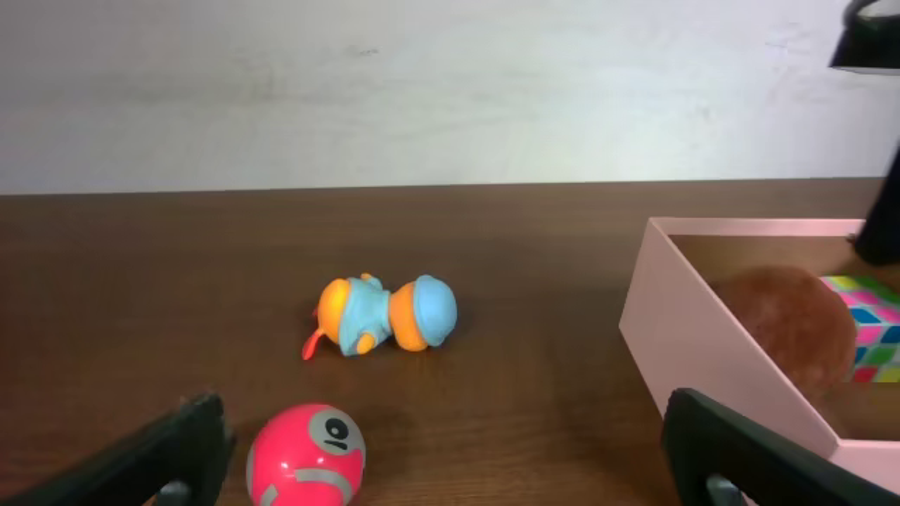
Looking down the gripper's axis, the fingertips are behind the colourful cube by 20.5 cm.
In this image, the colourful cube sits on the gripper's right.
